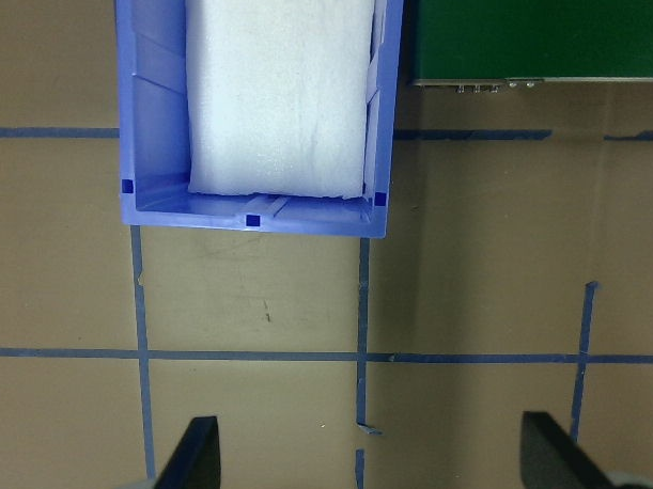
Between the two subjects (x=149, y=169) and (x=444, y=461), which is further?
(x=444, y=461)

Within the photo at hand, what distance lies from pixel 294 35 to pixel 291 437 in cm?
42.5

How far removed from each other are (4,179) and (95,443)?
12.20 inches

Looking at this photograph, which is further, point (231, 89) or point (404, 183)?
point (404, 183)

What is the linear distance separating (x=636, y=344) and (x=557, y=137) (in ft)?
0.801

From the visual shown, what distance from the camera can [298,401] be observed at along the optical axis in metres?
0.555

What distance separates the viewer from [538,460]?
0.434 ft

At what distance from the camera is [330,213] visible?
41.6 cm

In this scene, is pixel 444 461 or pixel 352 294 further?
pixel 444 461

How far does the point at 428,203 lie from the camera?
511mm

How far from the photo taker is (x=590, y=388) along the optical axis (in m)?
0.546

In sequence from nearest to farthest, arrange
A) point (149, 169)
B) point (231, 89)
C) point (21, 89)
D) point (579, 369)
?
1. point (149, 169)
2. point (231, 89)
3. point (21, 89)
4. point (579, 369)

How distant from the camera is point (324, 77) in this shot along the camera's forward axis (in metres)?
0.456

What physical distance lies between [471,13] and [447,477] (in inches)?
19.23

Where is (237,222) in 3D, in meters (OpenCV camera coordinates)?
(-0.067, -0.017, 0.375)

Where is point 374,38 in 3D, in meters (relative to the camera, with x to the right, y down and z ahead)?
(0.043, -0.183, 0.441)

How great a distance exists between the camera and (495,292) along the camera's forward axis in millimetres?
527

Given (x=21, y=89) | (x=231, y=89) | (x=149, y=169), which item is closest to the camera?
(x=149, y=169)

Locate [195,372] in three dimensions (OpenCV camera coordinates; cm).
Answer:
(-14.6, 14.2, 55.0)

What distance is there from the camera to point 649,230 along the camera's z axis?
512 mm

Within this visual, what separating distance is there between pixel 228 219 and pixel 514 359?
0.356 metres

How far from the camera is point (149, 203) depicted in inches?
15.64

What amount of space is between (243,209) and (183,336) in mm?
210
